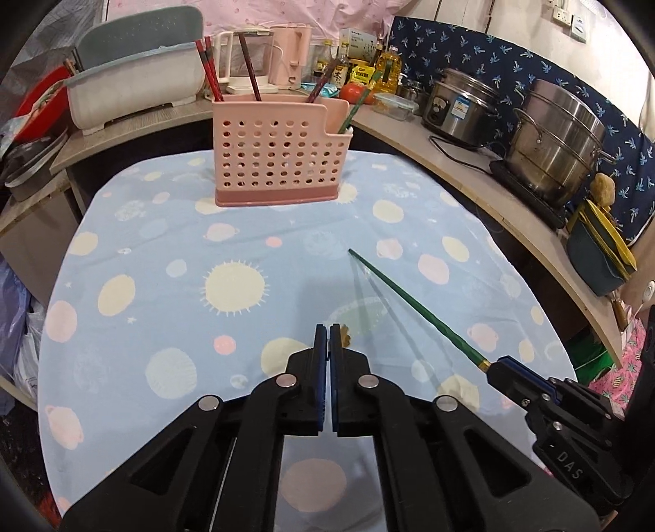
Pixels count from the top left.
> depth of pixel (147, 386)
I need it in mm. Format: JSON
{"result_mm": 152}
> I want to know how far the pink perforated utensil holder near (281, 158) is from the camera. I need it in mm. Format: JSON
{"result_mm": 297}
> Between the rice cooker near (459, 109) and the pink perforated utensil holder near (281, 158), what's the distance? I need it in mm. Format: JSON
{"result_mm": 697}
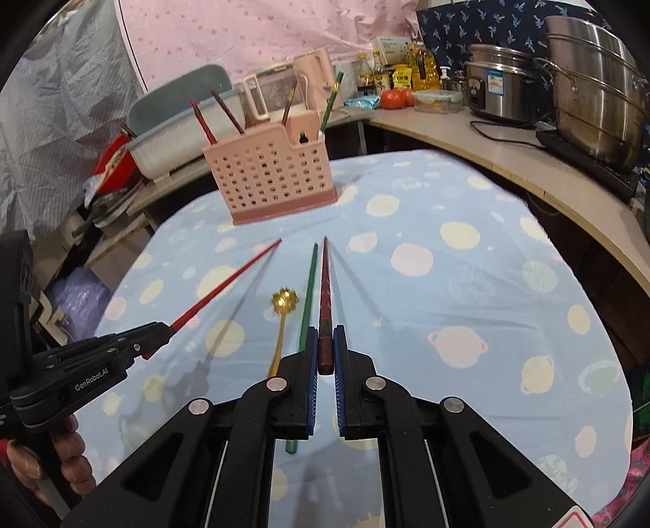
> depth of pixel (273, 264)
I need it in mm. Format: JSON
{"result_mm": 312}
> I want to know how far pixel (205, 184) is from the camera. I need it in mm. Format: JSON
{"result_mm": 674}
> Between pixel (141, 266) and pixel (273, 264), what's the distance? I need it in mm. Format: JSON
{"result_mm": 305}
